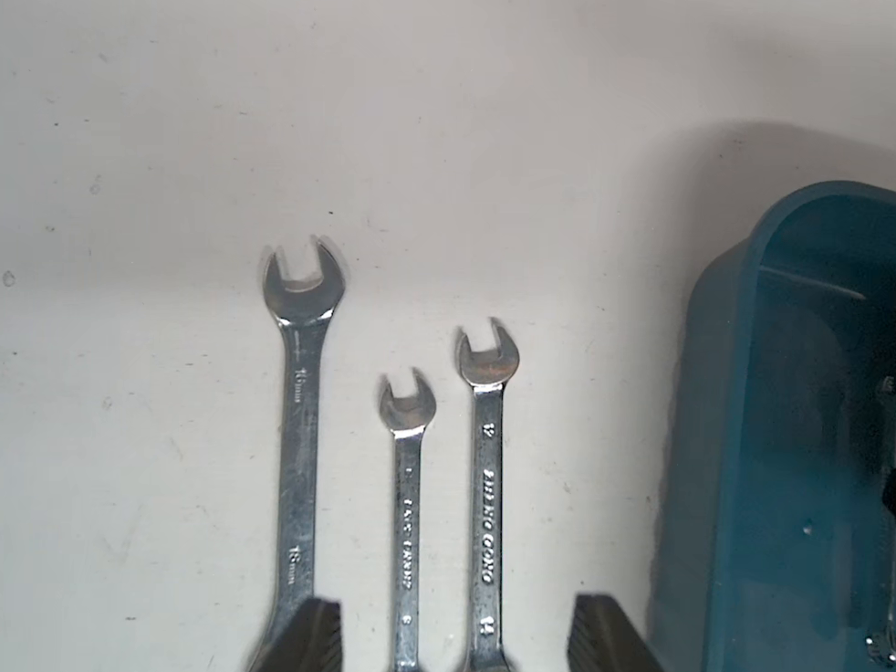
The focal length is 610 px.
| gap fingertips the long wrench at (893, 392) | 28.3 cm |
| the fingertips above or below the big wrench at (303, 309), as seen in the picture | below |
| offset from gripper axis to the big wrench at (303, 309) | 6.6 cm left and 4.0 cm down |
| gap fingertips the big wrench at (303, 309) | 17.8 cm |
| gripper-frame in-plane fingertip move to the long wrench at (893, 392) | 20.5 cm right and 9.0 cm down |
